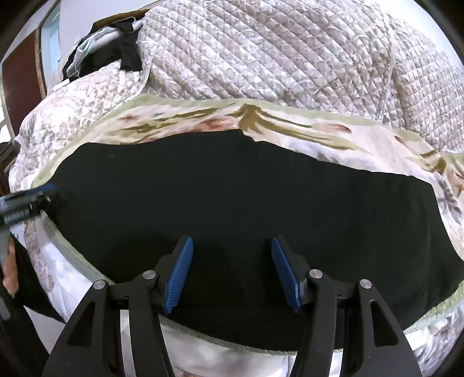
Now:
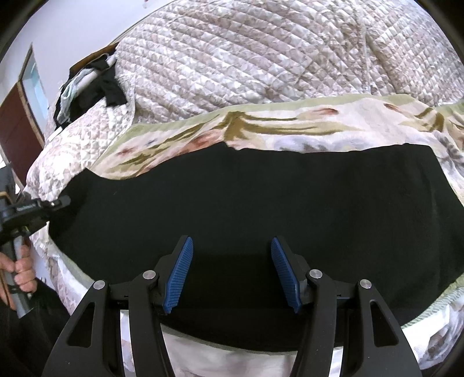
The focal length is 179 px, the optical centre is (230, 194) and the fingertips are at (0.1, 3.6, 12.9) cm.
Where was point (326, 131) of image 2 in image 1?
[339, 146]
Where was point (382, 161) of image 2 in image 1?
[388, 186]
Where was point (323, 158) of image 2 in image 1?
[336, 169]
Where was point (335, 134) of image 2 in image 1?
[347, 150]
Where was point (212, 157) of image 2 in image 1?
[226, 142]
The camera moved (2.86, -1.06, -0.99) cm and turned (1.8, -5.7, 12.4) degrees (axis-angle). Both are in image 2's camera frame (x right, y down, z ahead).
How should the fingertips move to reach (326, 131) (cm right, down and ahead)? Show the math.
Same point in image 1: (339, 146)
Lens distortion: too large to triangulate
Depth ≈ 23.9 cm
Right of the camera ≈ 15.1 cm
Down from the camera ≈ -9.9 cm
Offset = (right, down, depth) - fingertips = (15.1, -9.9, 23.9) - (0.1, 3.6, 12.9) = (15.0, -13.5, 11.0) cm
Between the fingers? no
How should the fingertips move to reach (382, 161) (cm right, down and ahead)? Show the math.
Same point in image 1: (388, 186)
Lens distortion: too large to triangulate
Depth ≈ 14.2 cm
Right of the camera ≈ 16.9 cm
Down from the camera ≈ -3.6 cm
Offset = (right, down, depth) - fingertips = (16.9, -3.6, 14.2) - (0.1, 3.6, 12.9) = (16.8, -7.2, 1.3) cm
Between the fingers? no
